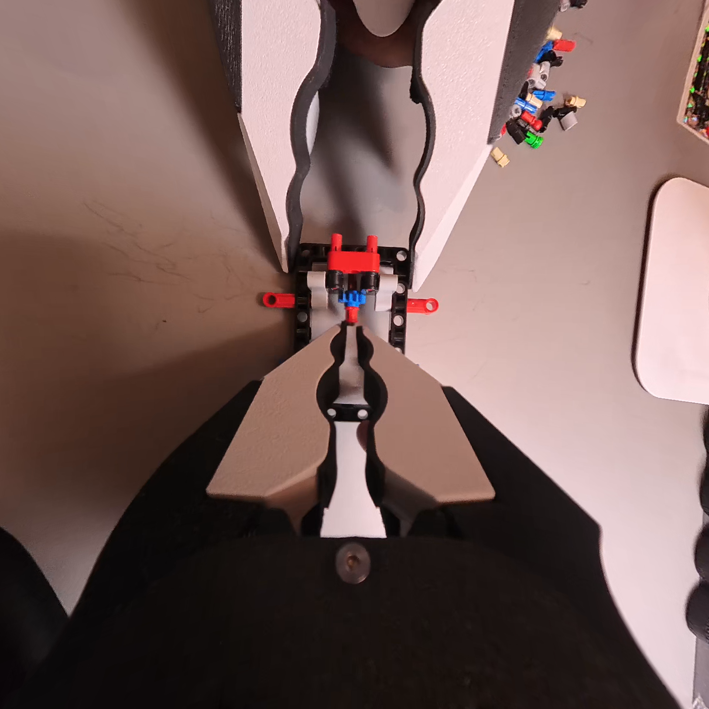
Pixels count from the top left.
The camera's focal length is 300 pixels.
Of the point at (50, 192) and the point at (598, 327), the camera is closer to the point at (50, 192).
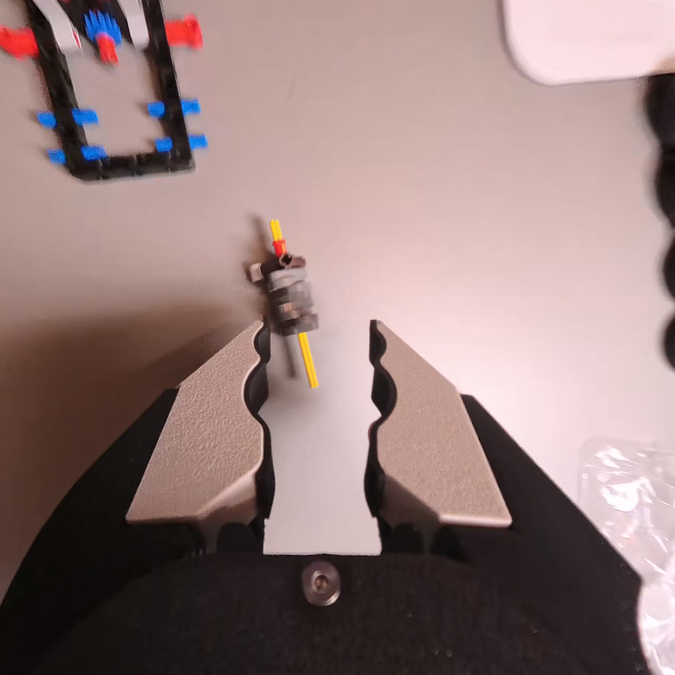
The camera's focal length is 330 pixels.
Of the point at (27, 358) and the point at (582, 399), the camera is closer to the point at (27, 358).
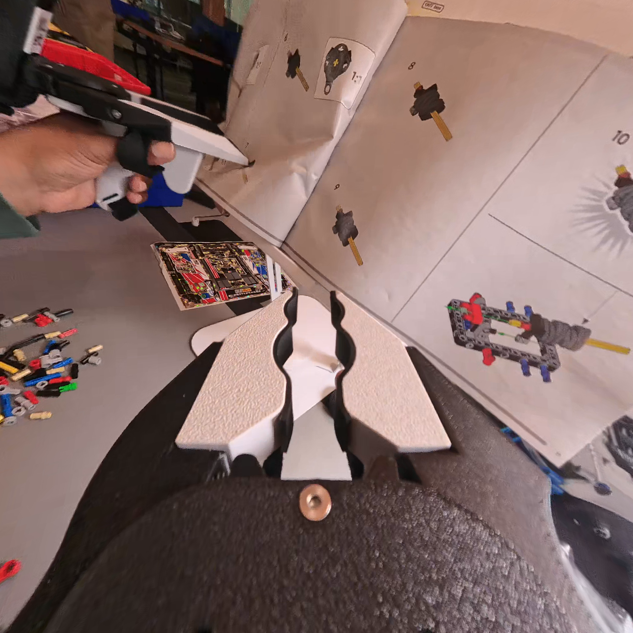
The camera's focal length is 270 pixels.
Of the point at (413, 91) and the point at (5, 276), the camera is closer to the point at (413, 91).
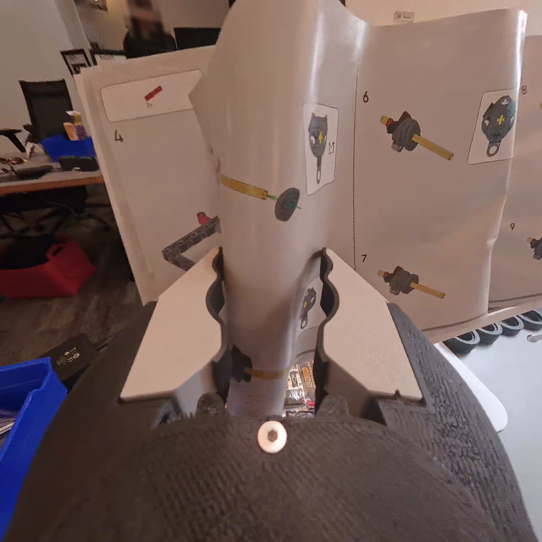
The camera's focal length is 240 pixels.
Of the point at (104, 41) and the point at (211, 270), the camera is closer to the point at (211, 270).
